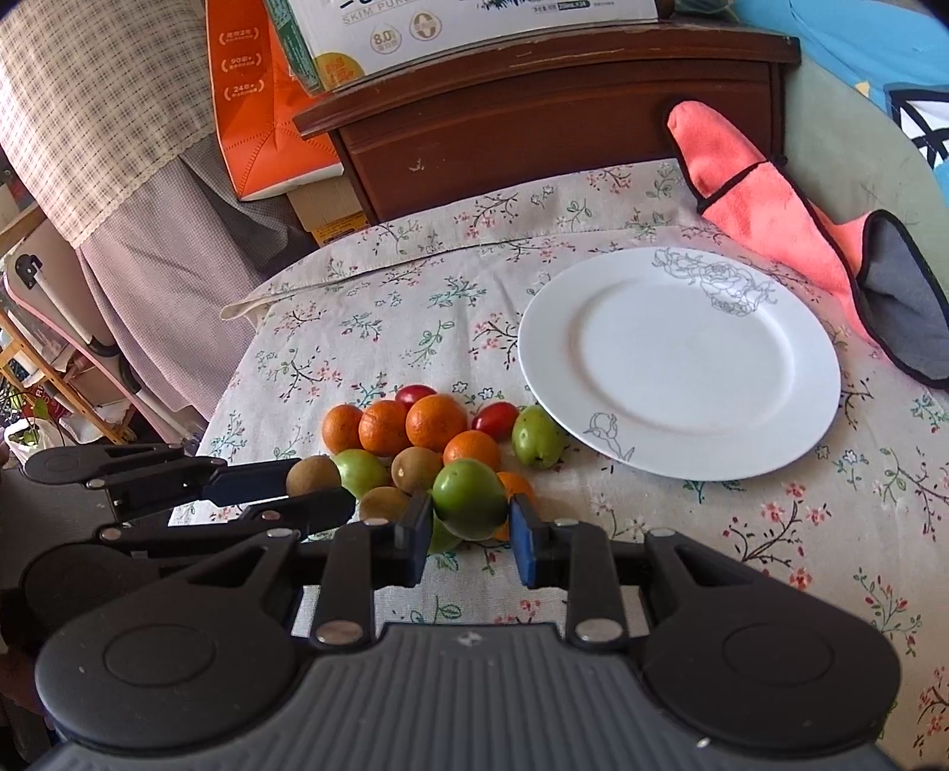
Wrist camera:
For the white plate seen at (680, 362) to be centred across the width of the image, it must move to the left.
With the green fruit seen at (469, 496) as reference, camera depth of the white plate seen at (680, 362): farther.
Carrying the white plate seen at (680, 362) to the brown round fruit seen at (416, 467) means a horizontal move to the left in the frame.
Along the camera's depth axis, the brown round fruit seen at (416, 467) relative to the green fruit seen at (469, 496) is farther.
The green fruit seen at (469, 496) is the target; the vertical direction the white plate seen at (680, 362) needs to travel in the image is down.
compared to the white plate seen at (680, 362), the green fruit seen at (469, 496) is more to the left in this shot.
